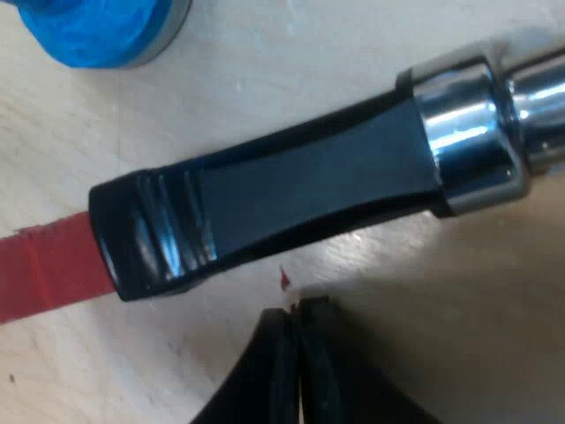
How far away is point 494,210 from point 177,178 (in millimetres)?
59

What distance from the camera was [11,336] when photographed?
176 millimetres

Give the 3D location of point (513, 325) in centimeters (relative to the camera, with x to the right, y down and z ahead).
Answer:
(4.1, 1.9, 10.0)

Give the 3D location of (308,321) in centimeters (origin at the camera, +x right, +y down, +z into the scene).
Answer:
(0.4, 2.0, 10.8)

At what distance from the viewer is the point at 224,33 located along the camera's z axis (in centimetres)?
12.0

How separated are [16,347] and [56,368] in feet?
0.063

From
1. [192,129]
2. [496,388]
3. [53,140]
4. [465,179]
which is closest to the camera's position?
[465,179]

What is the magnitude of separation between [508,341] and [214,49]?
86 millimetres

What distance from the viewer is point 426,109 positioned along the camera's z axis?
0.080 meters

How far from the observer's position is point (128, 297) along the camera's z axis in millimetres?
113

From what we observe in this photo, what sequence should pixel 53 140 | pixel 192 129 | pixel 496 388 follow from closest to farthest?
pixel 496 388, pixel 192 129, pixel 53 140

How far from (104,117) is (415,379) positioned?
0.326 ft

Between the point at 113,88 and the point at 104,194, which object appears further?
the point at 113,88

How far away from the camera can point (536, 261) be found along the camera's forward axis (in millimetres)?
97

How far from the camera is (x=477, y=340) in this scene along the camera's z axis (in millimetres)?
104

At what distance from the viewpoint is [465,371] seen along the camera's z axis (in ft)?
0.348

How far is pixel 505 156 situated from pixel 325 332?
4.4 centimetres

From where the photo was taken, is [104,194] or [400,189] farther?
[104,194]

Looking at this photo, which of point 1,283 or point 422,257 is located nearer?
point 422,257

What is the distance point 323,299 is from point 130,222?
0.043 metres

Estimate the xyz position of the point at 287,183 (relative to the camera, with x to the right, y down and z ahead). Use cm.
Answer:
(-0.1, -0.7, 9.2)

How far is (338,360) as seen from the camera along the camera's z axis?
0.088 m

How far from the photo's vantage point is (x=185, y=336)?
139 mm
